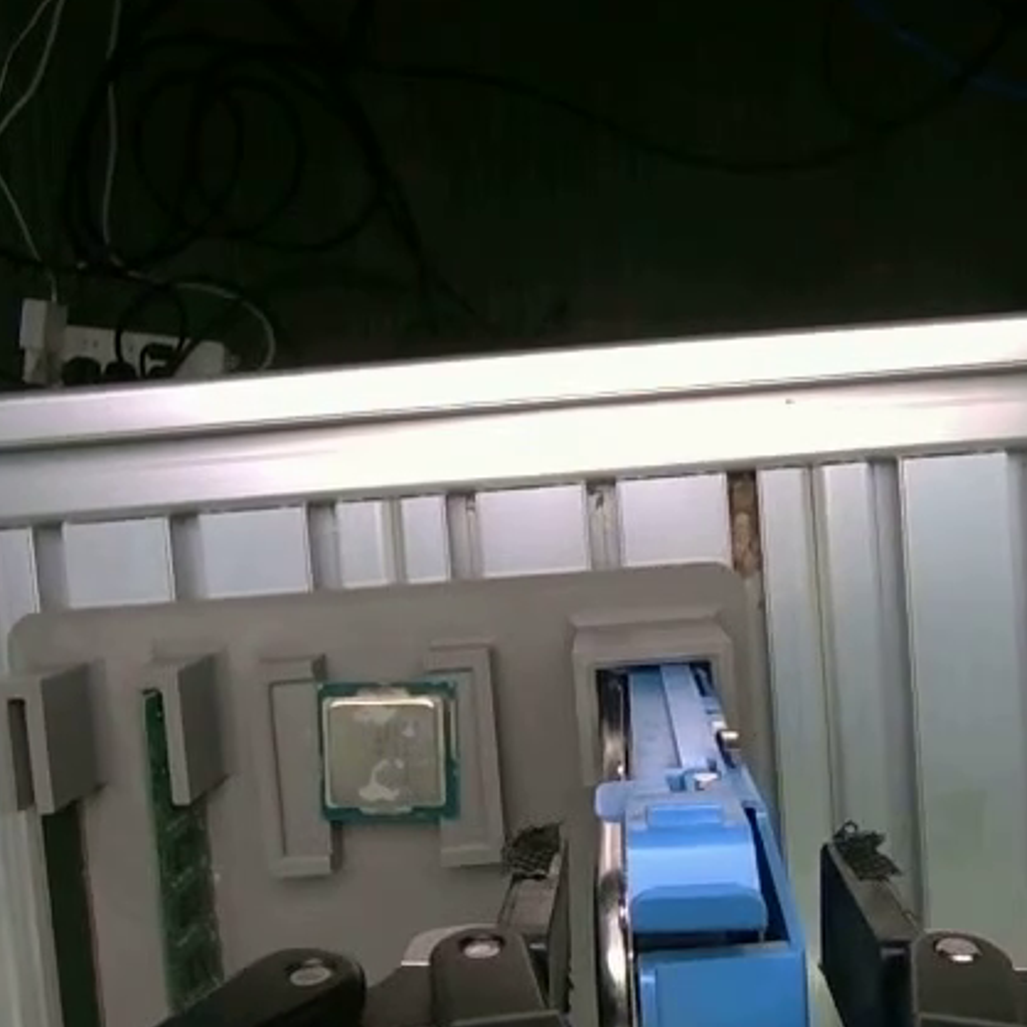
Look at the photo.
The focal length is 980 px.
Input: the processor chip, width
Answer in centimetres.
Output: 3.4 cm or so.
